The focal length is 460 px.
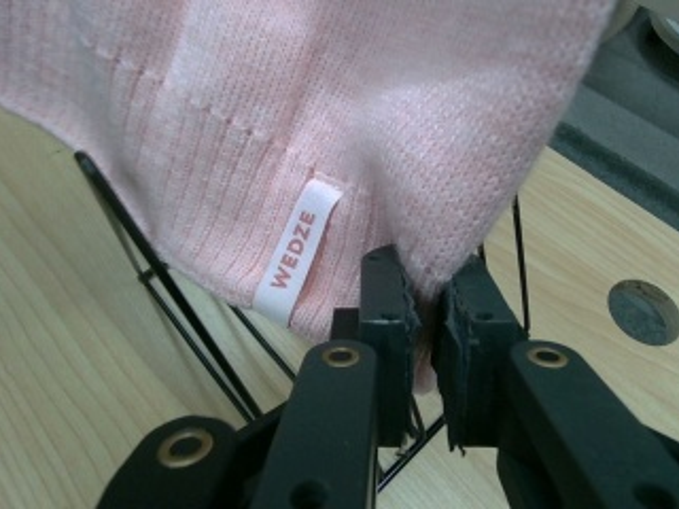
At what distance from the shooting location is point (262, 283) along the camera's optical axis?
0.471 ft

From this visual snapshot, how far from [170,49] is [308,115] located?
0.040m

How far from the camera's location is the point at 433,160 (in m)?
0.089

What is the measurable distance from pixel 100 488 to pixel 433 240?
0.233m

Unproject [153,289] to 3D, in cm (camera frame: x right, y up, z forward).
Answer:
(-11.5, -2.2, 29.7)

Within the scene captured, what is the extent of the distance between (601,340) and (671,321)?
0.056m

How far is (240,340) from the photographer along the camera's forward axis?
281 millimetres

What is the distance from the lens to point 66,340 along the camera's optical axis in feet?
0.924

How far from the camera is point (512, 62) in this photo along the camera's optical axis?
0.265 ft

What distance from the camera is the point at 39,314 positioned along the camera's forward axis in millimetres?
290

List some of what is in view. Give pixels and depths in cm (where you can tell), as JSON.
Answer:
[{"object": "white label", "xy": [296, 249], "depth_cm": 13.5}, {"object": "hem", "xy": [376, 128]}]

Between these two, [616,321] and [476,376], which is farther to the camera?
[616,321]

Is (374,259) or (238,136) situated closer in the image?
(374,259)

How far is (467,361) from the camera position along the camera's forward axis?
7.4 centimetres

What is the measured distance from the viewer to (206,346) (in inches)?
10.88

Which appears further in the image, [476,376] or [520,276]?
[520,276]

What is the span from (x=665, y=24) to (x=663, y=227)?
1.492 metres

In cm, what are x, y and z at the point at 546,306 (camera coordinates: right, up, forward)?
(13.6, -3.4, 29.3)
